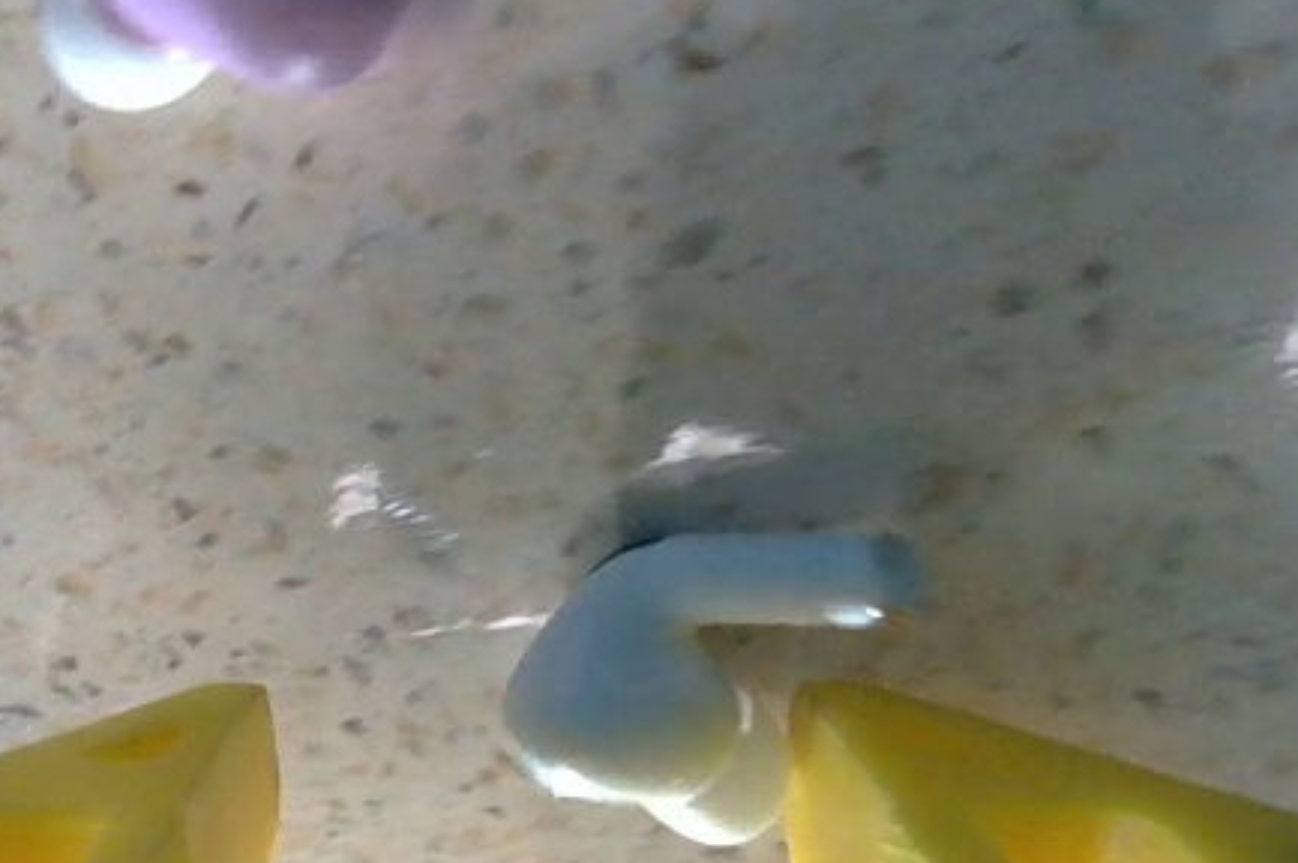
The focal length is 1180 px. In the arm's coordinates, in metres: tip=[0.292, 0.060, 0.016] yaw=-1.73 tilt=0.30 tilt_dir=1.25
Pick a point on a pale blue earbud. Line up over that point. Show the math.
Pale blue earbud: at (634, 708)
Spot straight below the gripper: (528, 741)
Gap right in the image ≈ 0.009 m
Gap up in the image ≈ 0.008 m
Image right, in the arm's axes = (cos(yaw), sin(yaw)) = (cos(-1.73), sin(-1.73)) = (-0.159, -0.987)
Image up, in the arm's axes = (-sin(yaw), cos(yaw)) = (0.987, -0.159)
Move = gap right × image right + gap up × image up = 0.009 × (-0.159, -0.987) + 0.008 × (0.987, -0.159) = (0.006, -0.010) m
Target = tip + move = (0.292, 0.060) + (0.006, -0.010) = (0.298, 0.050) m
Distance to move = √(0.006² + (-0.010)²) = 0.012 m
Already lined up (within 0.02 m)? 0.012 < 0.02, so yes
